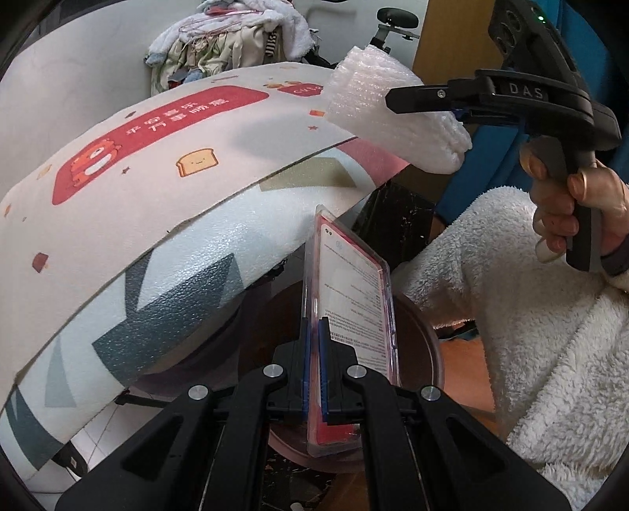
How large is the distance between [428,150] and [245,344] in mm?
264

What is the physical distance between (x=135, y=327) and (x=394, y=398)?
5.65 inches

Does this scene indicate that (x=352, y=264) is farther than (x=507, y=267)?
No

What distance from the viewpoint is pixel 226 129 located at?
9.69 inches

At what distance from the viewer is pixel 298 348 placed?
0.311 ft

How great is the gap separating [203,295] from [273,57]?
103.6 cm

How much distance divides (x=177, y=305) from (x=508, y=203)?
36.2cm

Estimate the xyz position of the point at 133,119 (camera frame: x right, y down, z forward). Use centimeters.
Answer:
(-32.8, -25.8, 29.2)

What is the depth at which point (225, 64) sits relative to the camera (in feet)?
2.069

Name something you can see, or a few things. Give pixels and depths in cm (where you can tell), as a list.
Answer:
- foam (377, 114): 13.9 cm
- brown round bin (429, 350): 28.1 cm
- flat clear plastic package (350, 299)

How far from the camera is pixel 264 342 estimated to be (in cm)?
29.2

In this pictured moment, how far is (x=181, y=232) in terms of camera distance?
15.4 centimetres

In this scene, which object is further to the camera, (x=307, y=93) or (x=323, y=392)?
(x=307, y=93)

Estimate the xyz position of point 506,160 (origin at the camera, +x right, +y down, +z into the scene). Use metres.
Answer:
(0.648, -0.339, 0.564)

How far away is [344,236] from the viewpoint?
0.185 meters

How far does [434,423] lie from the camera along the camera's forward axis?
0.170 feet

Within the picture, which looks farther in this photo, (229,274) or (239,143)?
(239,143)

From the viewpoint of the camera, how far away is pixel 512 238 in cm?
20.8
